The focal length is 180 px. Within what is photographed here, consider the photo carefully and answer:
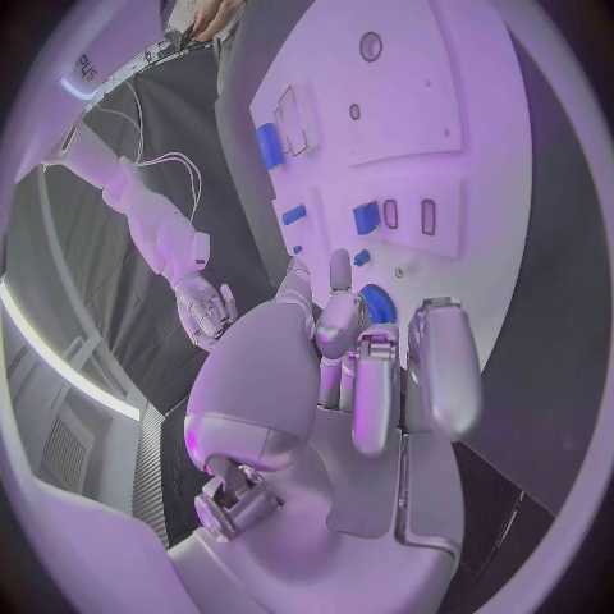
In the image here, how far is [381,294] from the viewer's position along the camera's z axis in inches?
8.10

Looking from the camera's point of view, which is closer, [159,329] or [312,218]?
[312,218]

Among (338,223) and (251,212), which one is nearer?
(338,223)

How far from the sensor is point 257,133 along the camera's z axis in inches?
8.61

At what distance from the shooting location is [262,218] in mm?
499

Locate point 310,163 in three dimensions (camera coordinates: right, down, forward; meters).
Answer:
(0.000, -0.162, 0.210)

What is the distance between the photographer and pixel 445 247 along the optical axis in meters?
0.11

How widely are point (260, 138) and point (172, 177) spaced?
945 millimetres

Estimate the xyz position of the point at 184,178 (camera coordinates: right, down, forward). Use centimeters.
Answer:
(-72.2, -60.3, 74.1)

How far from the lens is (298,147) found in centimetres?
18.2

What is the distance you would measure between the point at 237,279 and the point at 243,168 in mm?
856

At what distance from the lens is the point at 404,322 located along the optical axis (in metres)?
0.20

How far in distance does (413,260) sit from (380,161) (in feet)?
0.27

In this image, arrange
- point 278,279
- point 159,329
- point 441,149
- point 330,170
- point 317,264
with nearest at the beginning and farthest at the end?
point 441,149 → point 330,170 → point 317,264 → point 278,279 → point 159,329

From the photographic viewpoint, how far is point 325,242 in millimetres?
264

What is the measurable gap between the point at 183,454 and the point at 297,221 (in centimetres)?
124.6

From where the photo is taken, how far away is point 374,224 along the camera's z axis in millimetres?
155

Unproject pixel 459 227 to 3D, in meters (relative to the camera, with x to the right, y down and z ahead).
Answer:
(0.112, -0.049, 0.096)

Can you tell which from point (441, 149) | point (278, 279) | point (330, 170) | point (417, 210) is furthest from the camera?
point (278, 279)

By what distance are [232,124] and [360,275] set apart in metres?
0.50

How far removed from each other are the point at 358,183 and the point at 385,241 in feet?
0.18

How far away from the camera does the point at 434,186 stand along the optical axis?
98mm

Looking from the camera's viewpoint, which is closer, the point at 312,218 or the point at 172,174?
the point at 312,218
